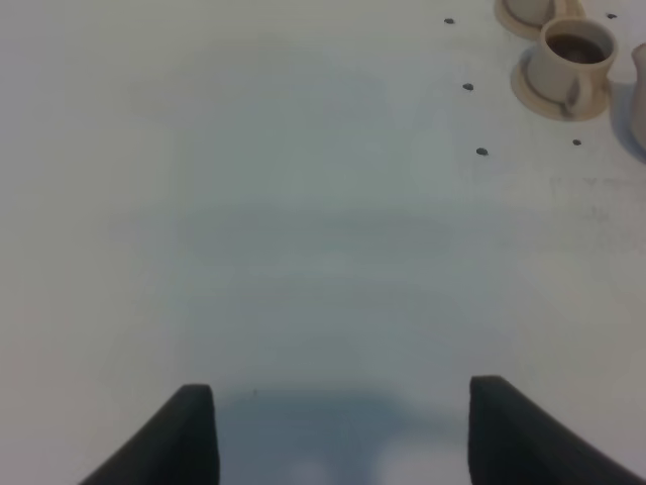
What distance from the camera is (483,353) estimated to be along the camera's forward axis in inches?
13.65

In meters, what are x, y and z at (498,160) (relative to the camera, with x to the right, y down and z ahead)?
(0.116, -0.059, 0.422)

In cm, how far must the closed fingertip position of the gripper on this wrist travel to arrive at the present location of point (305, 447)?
20.5

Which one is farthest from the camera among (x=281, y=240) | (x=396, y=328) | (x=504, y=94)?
(x=504, y=94)

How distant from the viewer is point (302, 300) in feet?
1.18

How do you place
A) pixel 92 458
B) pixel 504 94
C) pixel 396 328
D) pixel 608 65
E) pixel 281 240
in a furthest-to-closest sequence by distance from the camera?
pixel 504 94 → pixel 608 65 → pixel 281 240 → pixel 396 328 → pixel 92 458

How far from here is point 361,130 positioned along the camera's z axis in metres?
0.43

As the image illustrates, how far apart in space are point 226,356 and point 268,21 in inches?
11.02

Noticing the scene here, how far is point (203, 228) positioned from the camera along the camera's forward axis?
383 millimetres

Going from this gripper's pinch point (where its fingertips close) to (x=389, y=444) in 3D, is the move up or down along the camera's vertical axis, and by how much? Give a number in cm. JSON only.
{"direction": "down", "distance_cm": 7.2}

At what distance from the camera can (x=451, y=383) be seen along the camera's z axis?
0.34m

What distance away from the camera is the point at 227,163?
1.346ft

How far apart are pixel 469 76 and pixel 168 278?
10.58 inches

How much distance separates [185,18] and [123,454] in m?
0.45

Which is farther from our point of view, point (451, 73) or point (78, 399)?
point (451, 73)

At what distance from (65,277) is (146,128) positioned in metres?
0.12

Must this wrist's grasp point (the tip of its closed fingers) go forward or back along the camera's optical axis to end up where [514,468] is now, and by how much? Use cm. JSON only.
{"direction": "back", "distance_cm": 2.6}

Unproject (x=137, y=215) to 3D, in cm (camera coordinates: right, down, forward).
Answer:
(-12.0, -1.9, 38.5)

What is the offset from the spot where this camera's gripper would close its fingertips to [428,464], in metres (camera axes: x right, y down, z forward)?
(0.047, 0.080, 0.189)

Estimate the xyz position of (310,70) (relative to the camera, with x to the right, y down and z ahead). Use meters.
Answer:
(-0.014, -0.132, 0.460)

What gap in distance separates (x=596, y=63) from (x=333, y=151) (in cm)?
19.5

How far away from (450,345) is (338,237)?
0.10 meters

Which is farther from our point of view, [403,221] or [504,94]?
[504,94]

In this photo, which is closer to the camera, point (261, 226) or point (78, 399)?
point (78, 399)

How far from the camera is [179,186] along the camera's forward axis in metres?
0.40

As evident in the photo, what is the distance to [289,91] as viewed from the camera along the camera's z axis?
1.469ft

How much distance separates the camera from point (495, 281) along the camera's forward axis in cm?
37.2
